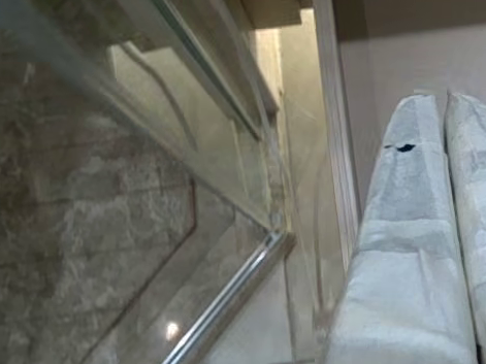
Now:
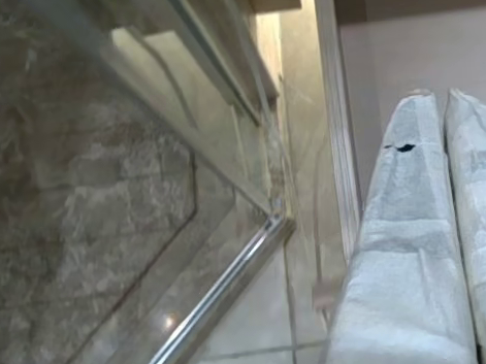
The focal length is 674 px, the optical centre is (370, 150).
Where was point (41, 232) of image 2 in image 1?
[40, 247]
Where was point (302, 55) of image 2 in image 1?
[303, 69]
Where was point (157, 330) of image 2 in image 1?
[156, 346]
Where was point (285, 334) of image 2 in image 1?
[285, 350]
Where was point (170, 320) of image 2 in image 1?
[170, 335]
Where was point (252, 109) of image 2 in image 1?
[251, 124]
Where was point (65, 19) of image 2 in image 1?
[60, 55]
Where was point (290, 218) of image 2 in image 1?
[290, 232]
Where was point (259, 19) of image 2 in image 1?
[258, 34]
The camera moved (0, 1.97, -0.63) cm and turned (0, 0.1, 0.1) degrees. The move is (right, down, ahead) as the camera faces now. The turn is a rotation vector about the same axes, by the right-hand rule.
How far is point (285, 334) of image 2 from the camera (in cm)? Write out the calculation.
In image 1: (285, 350)
Lens distortion: small
With the camera's turn undone = (285, 350) rotated by (0, -0.1, -0.1) degrees = (284, 350)
Parallax in y = 350 − 334 = 16 px
Pixels from centre = 350 − 150 = 200 px
Depth = (focal length × move down − pixels from centre × move ahead) / parallax = (674 × 1.97 − 200 × (-0.63)) / 16 = (1327.78 − (-126)) / 16 = 1453.78 / 16 = 90.9 cm
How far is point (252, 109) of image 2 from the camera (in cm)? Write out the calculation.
In image 1: (251, 124)
Lens distortion: small
With the camera's turn undone = (251, 124) rotated by (0, -0.1, -0.1) degrees = (250, 124)
Parallax in y = 124 − 109 = 15 px
Pixels from centre = 124 − 150 = -26 px
Depth = (focal length × move down − pixels from centre × move ahead) / parallax = (674 × 1.97 − (-26) × (-0.63)) / 15 = (1327.78 − 16.38) / 15 = 1311.4 / 15 = 87.4 cm
